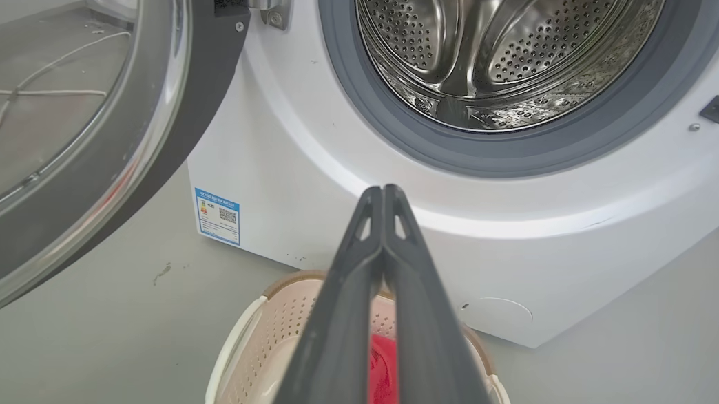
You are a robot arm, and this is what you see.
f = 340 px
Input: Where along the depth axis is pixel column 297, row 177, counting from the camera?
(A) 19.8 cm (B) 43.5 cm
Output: B
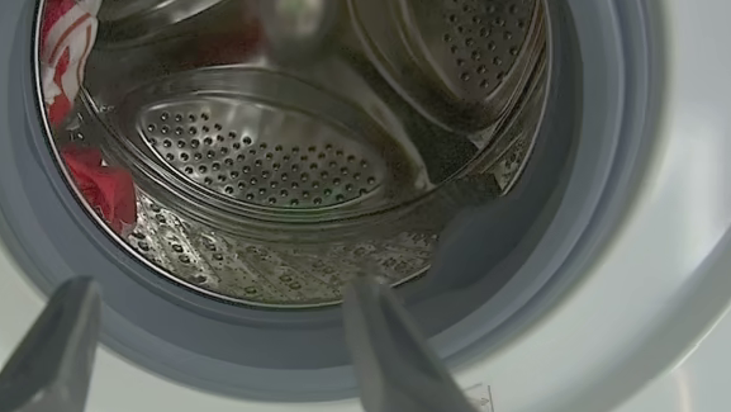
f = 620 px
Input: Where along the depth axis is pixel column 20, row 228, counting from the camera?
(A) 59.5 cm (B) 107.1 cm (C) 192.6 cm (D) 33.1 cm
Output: D
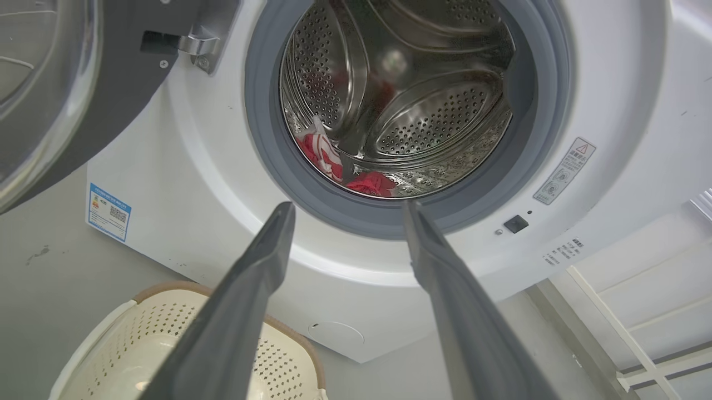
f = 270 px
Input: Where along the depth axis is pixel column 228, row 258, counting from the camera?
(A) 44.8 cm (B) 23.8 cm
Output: A
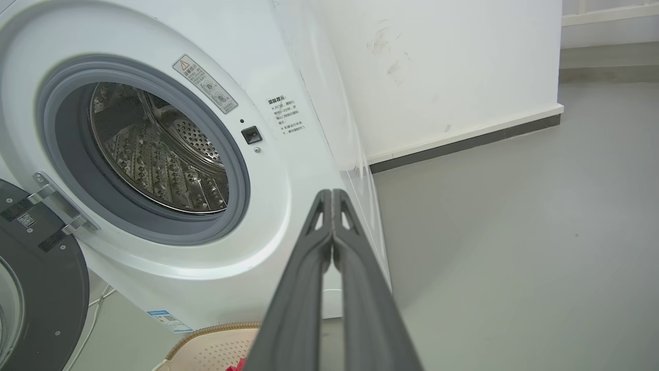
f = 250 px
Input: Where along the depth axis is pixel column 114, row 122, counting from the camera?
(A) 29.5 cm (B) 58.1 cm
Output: B
